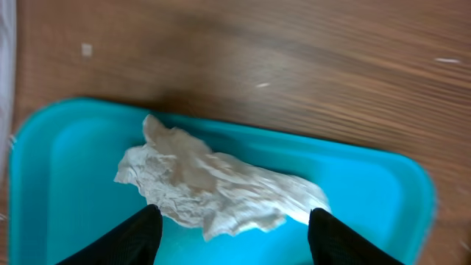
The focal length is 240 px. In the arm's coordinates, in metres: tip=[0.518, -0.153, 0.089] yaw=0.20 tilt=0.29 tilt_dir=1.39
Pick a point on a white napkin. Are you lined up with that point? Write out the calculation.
White napkin: at (218, 194)
Going straight down, the gripper lands at: (223, 164)
Error right in the image ≈ -0.005 m
Error up in the image ≈ -0.018 m
Image right, in the arm's axes = (cos(yaw), sin(yaw)) = (cos(0.20), sin(0.20)) = (0.980, 0.199)
Image up, in the arm's axes = (-sin(yaw), cos(yaw)) = (-0.199, 0.980)
Move = error right · image right + error up · image up = -0.005 · (0.980, 0.199) + (-0.018) · (-0.199, 0.980) = (-0.001, -0.019) m
New position = tip + move = (0.518, -0.153) + (-0.001, -0.019) = (0.517, -0.172) m
Distance to move = √((-0.001)² + (-0.019)²) = 0.019 m
Lined up (within 0.02 m)? 0.019 < 0.02, so yes
